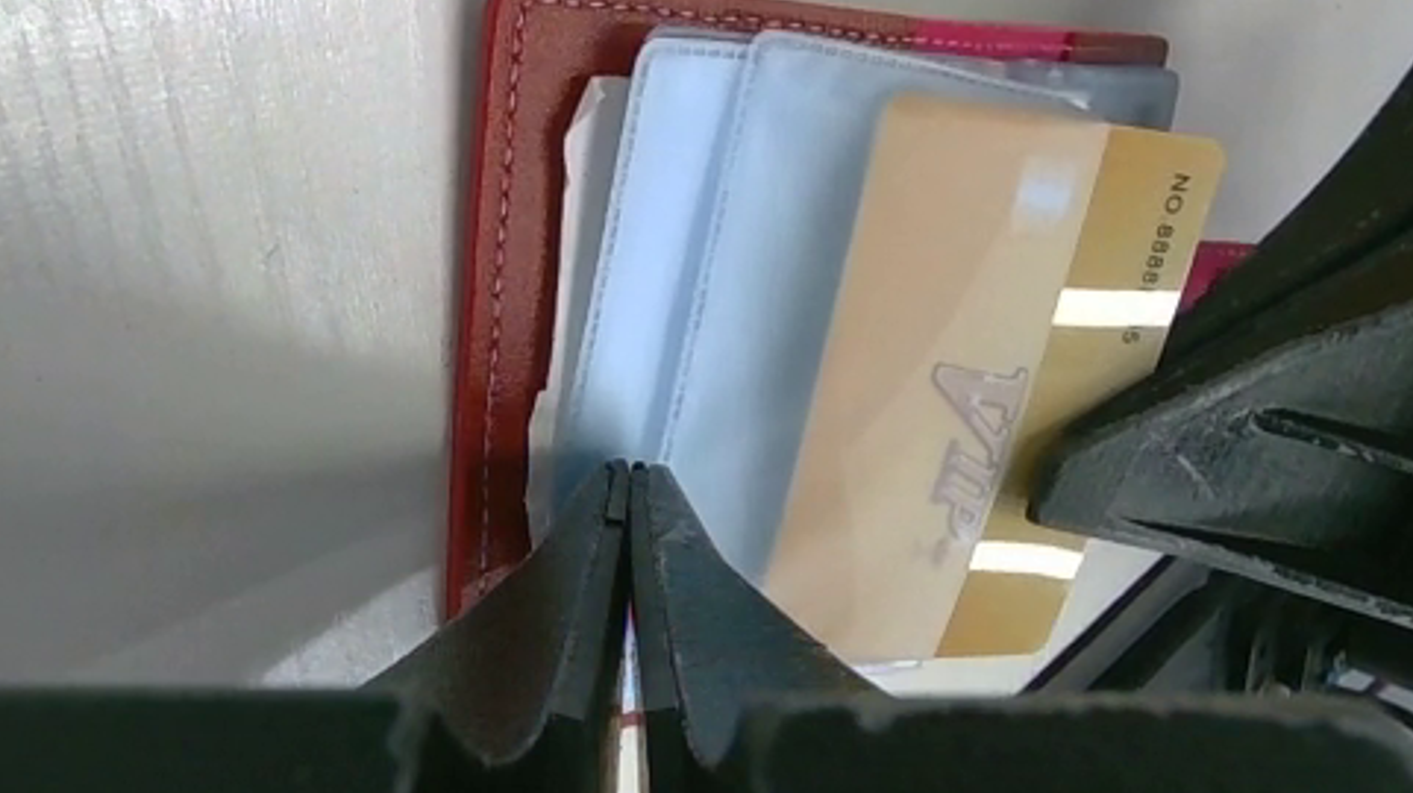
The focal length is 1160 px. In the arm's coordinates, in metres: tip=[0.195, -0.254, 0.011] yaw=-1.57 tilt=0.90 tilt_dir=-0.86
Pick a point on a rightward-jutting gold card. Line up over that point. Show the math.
Rightward-jutting gold card: at (970, 342)
Where the gripper would land: (595, 476)
Offset right in the picture ≈ 0.039 m
Offset up in the picture ≈ 0.017 m
Picture right, in the arm's axes = (cos(yaw), sin(yaw)) = (cos(-1.57), sin(-1.57)) = (0.001, -1.000)
Picture up, in the arm's axes = (-sin(yaw), cos(yaw)) = (1.000, 0.001)
Move = offset right × picture right + offset up × picture up = 0.039 × (0.001, -1.000) + 0.017 × (1.000, 0.001) = (0.017, -0.039) m
Target = tip + move = (0.195, -0.254) + (0.017, -0.039) = (0.212, -0.293) m
Length of the move = √(0.017² + (-0.039)²) = 0.043 m
Lined up before the move (within 0.02 m)? 0.043 ≥ 0.02, so no
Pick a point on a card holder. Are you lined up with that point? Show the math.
Card holder: at (518, 221)
Where the gripper would land: (595, 476)
Offset right in the picture ≈ -0.014 m
Offset up in the picture ≈ 0.038 m
Picture right, in the arm's axes = (cos(yaw), sin(yaw)) = (cos(-1.57), sin(-1.57)) = (0.001, -1.000)
Picture up, in the arm's axes = (-sin(yaw), cos(yaw)) = (1.000, 0.001)
Move = offset right × picture right + offset up × picture up = -0.014 × (0.001, -1.000) + 0.038 × (1.000, 0.001) = (0.038, 0.014) m
Target = tip + move = (0.195, -0.254) + (0.038, 0.014) = (0.233, -0.240) m
Length of the move = √(0.038² + 0.014²) = 0.040 m
Lined up (within 0.02 m)? 0.040 ≥ 0.02, so no
